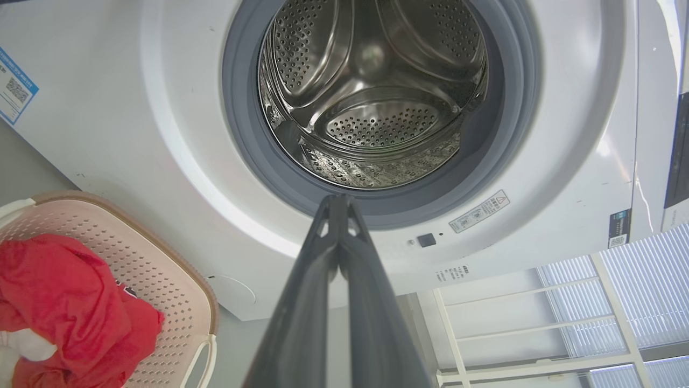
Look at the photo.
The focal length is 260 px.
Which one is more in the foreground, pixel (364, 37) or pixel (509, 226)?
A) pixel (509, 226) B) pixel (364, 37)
A)
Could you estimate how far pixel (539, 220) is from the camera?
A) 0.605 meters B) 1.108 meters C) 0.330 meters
C)
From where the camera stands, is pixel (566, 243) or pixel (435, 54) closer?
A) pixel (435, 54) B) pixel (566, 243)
B)
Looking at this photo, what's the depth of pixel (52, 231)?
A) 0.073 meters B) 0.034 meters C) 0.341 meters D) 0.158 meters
C)
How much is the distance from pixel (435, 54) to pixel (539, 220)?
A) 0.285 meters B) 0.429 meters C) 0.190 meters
B)
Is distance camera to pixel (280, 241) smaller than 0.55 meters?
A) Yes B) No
A)
